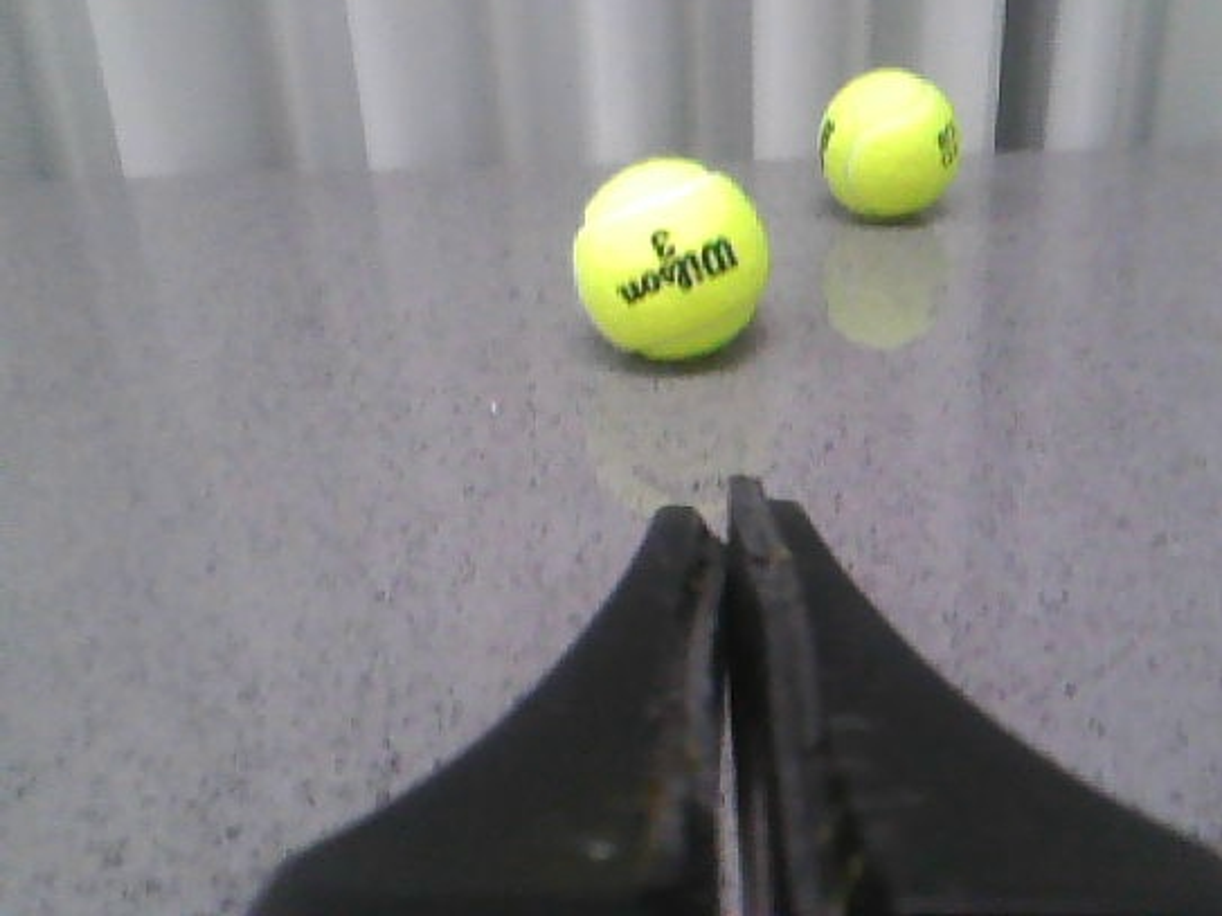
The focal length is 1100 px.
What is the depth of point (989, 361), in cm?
39.2
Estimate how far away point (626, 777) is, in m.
0.069
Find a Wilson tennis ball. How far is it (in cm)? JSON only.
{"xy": [887, 127], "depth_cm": 51.0}
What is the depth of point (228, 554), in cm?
29.7
